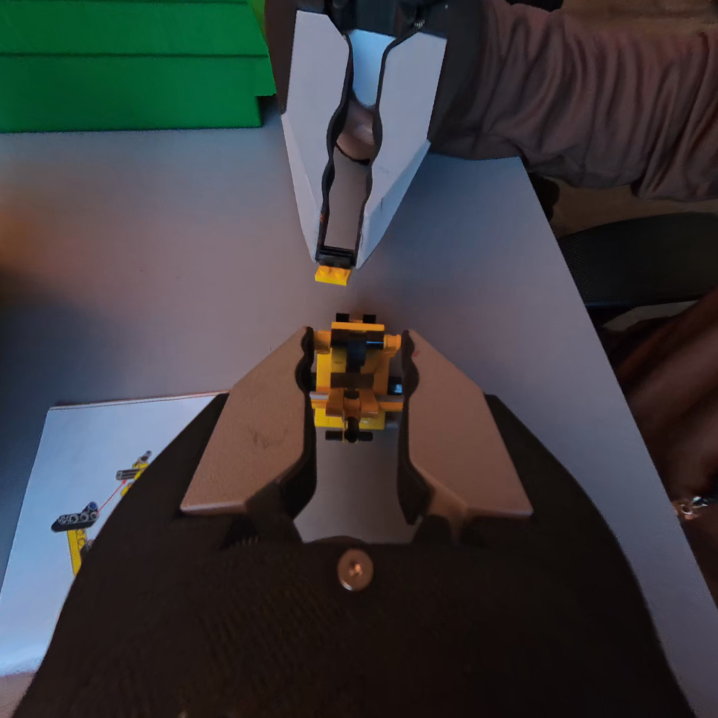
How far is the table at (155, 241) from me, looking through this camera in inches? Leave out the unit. 8.3
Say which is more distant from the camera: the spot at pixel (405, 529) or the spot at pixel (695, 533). spot at pixel (695, 533)
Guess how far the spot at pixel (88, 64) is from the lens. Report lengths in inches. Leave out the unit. 7.7
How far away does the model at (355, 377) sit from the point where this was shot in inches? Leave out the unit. 6.0
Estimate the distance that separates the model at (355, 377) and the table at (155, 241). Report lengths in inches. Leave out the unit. 7.0
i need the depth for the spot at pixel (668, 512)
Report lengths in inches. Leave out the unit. 6.9
